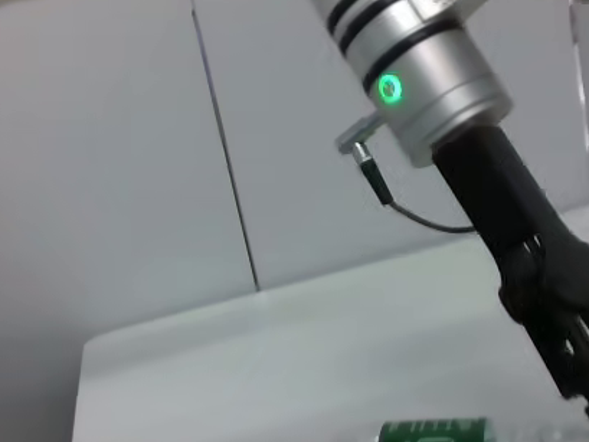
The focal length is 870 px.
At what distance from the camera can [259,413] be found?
64.3 cm

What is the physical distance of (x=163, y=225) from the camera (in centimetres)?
91.6

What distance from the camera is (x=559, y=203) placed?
99.8 centimetres

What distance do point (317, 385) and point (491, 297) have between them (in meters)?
0.20

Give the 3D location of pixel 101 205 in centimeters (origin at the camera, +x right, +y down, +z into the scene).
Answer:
(-19.6, -1.6, 89.7)

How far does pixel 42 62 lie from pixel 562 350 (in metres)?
0.61

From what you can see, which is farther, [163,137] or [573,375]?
[163,137]

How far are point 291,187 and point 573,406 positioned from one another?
0.45 m

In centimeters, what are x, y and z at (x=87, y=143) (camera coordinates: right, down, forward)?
(-20.6, -7.7, 88.1)

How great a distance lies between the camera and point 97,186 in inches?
35.14

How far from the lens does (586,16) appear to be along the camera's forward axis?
36.86 inches

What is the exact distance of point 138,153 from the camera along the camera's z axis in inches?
35.24

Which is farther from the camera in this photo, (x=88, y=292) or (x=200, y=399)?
(x=88, y=292)

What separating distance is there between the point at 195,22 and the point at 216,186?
0.17 metres

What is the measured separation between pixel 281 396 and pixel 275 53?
0.39 metres

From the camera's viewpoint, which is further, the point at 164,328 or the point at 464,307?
the point at 164,328

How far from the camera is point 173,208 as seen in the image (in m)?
0.91

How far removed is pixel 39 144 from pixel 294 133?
0.26 metres

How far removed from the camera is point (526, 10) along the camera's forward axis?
3.098ft

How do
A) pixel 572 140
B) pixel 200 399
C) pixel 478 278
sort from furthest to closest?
pixel 572 140, pixel 478 278, pixel 200 399

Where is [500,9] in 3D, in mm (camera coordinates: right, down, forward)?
(221, -227, 938)

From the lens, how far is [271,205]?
0.94 meters

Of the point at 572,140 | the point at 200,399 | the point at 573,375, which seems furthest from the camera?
the point at 572,140
